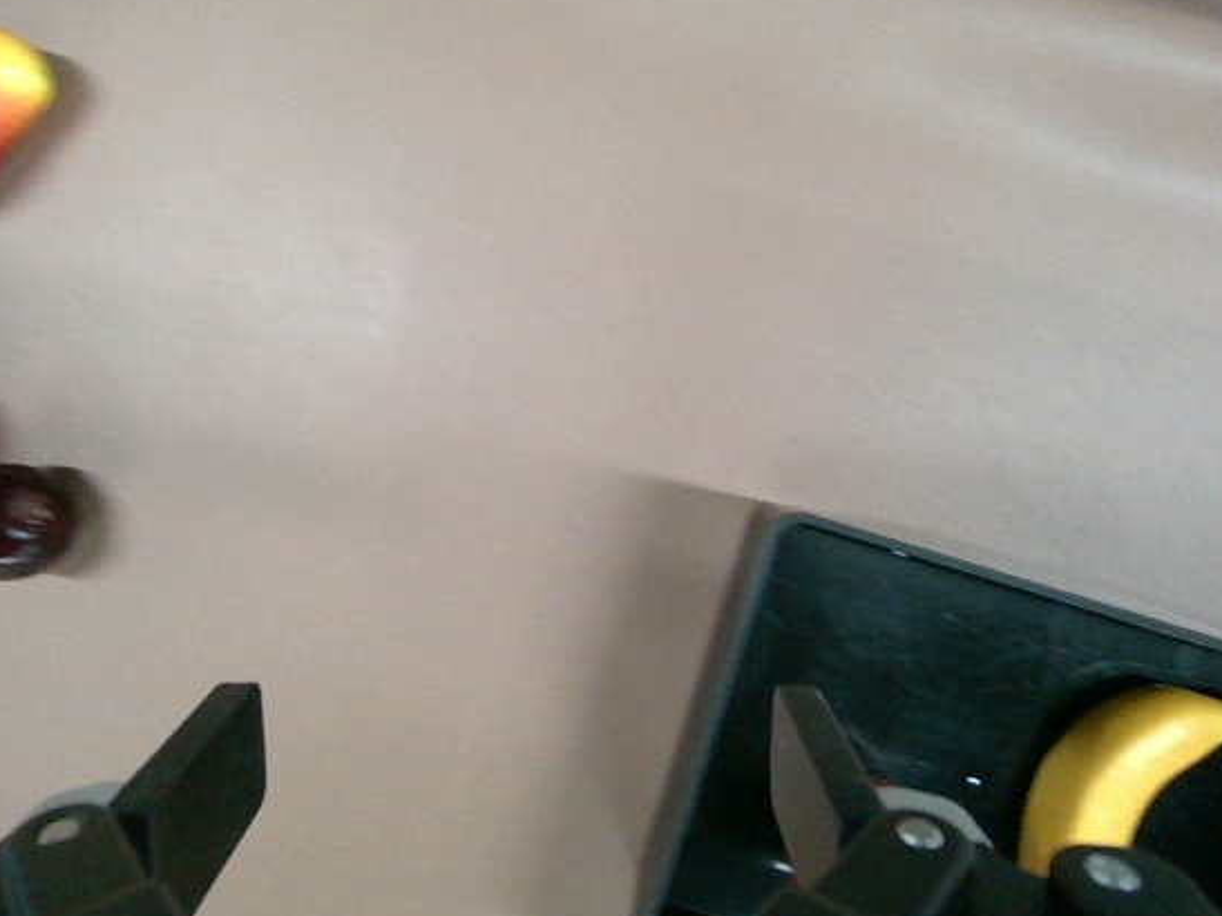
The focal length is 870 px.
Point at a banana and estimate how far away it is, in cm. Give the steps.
Position in the image: (1098, 780)
Opposite edges: (1021, 838), (1217, 702)
Span in pixels = √((1217 − 1021)² + (838 − 702)²) = 239 px
Physical span ≈ 11.5 cm
Distance from the camera = focal length × physical span ÷ span in pixels = 870 × 11.5 ÷ 239 = 41.9 cm
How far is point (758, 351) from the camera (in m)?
0.449
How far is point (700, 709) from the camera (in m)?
0.457
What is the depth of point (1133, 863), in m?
0.095
